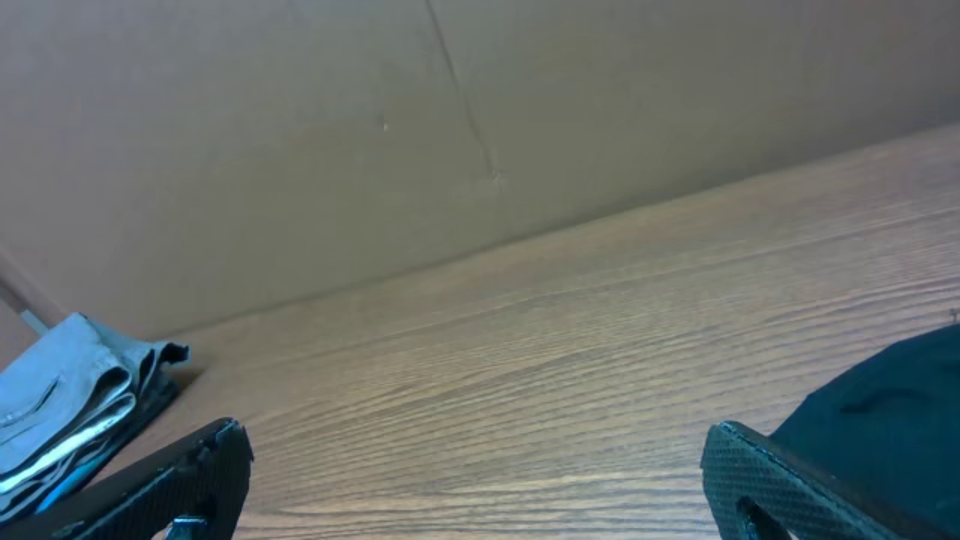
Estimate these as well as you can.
Q: Q: how far are the fingertips from the black fabric @ (872, 428) in millimetres?
A: 262
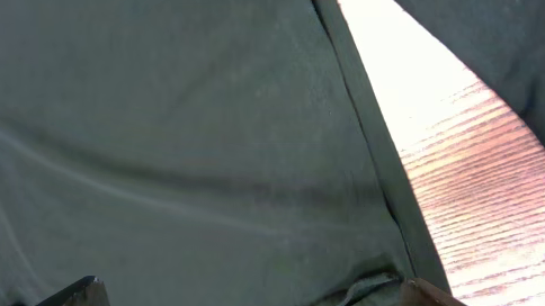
Q: Q: how far are the fingertips from the black cloth @ (155, 154) in millimetres?
A: 203
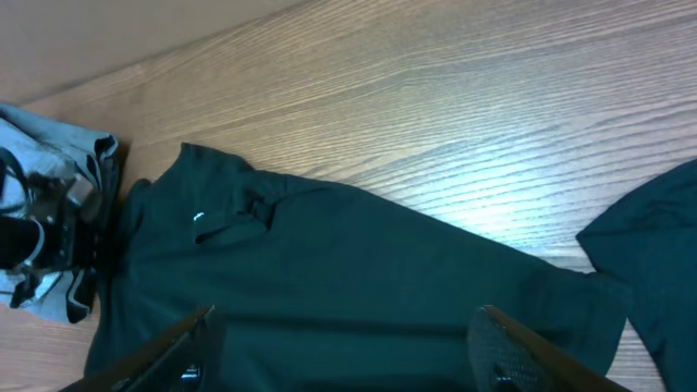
Q: Q: how far are the fingertips from the black garment @ (350, 283) in millimetres?
A: 317
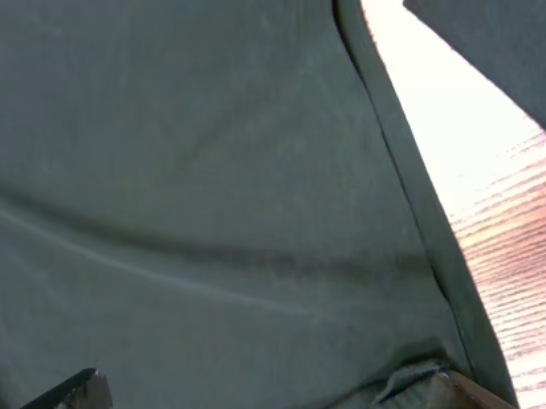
Q: Q: how far are the fingertips from the black garment @ (163, 224) in millimetres?
A: 201
